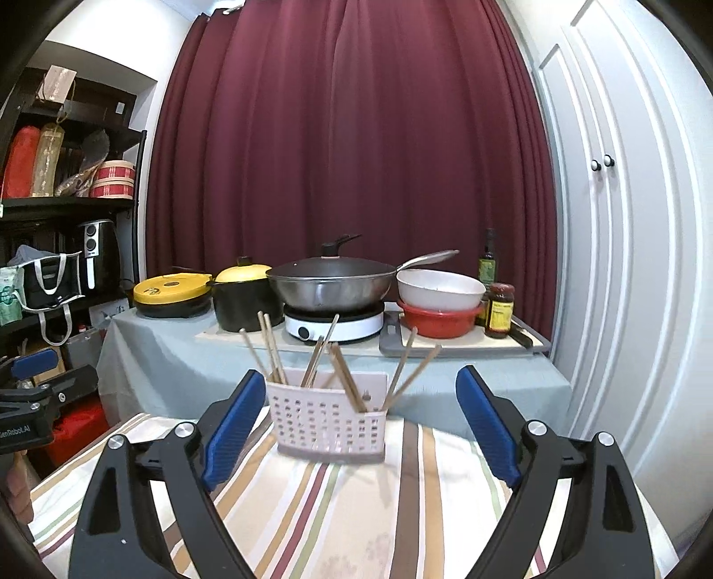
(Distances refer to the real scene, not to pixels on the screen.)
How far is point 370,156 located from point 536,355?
84.4 centimetres

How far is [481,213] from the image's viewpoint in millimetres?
918

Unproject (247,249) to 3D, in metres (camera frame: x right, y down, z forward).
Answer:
(-0.486, -0.217, 1.086)

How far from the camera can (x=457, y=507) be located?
28.6 cm

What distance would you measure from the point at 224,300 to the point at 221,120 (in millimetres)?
895

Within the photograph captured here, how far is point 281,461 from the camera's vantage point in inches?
15.27

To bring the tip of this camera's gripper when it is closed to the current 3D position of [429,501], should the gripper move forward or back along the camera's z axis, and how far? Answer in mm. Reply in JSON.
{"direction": "forward", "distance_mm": 178}

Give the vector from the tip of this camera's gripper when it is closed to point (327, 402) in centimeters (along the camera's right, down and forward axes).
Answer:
(-5.0, 11.1, 24.3)

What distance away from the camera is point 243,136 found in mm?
966

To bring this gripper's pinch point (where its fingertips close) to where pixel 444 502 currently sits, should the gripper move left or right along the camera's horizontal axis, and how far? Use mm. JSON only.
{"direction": "right", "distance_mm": 119}

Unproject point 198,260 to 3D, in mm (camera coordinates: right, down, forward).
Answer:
(-758, -187, 1108)

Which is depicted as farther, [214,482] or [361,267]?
[361,267]

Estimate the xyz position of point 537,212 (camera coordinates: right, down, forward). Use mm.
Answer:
(566, -282, 709)

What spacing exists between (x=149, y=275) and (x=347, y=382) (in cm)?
124.9

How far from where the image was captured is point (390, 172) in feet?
3.010

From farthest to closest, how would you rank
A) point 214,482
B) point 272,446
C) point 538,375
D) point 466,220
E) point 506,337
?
point 466,220 → point 506,337 → point 538,375 → point 272,446 → point 214,482

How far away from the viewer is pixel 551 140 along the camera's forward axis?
2.335ft

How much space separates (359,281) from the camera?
0.563 metres

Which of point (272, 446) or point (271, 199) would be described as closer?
point (272, 446)

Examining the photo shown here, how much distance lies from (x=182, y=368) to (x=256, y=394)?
0.648 metres

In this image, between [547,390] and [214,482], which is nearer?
[214,482]

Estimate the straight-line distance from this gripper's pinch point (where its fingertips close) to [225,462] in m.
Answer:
0.076

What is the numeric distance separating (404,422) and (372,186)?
788 millimetres

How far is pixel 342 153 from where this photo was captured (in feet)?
2.970

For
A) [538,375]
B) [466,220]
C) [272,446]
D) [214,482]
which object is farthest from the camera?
[466,220]

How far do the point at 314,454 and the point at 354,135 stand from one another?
996mm

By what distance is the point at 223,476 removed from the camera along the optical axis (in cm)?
6.7
